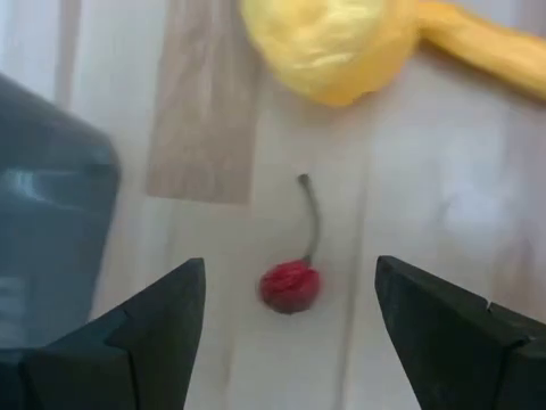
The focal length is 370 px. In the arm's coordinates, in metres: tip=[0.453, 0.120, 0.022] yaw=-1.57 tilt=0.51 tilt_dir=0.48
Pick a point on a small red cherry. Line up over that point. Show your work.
Small red cherry: at (289, 283)
Where the gripper would land: (301, 265)
Error right in the picture ≈ -0.004 m
Error up in the picture ≈ -0.006 m
Picture right, in the arm's axes = (cos(yaw), sin(yaw)) = (cos(-1.57), sin(-1.57)) = (0.001, -1.000)
Picture up, in the arm's axes = (-sin(yaw), cos(yaw)) = (1.000, 0.001)
Move = error right × picture right + error up × picture up = -0.004 × (0.001, -1.000) + (-0.006) × (1.000, 0.001) = (-0.006, 0.004) m
New position = tip + move = (0.453, 0.120) + (-0.006, 0.004) = (0.447, 0.124) m
Distance to move = √((-0.006)² + 0.004²) = 0.007 m
Lined up before the move (within 0.02 m)? 0.007 < 0.02, so yes
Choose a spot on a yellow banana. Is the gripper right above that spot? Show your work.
Yellow banana: at (511, 57)
Where the gripper would land: (301, 265)
Error right in the picture ≈ 0.068 m
Error up in the picture ≈ 0.067 m
Picture right, in the arm's axes = (cos(yaw), sin(yaw)) = (cos(-1.57), sin(-1.57)) = (0.001, -1.000)
Picture up, in the arm's axes = (-sin(yaw), cos(yaw)) = (1.000, 0.001)
Move = error right × picture right + error up × picture up = 0.068 × (0.001, -1.000) + 0.067 × (1.000, 0.001) = (0.067, -0.068) m
New position = tip + move = (0.453, 0.120) + (0.067, -0.068) = (0.520, 0.052) m
Distance to move = √(0.067² + (-0.068)²) = 0.095 m
Lined up (within 0.02 m)? 0.095 ≥ 0.02, so no
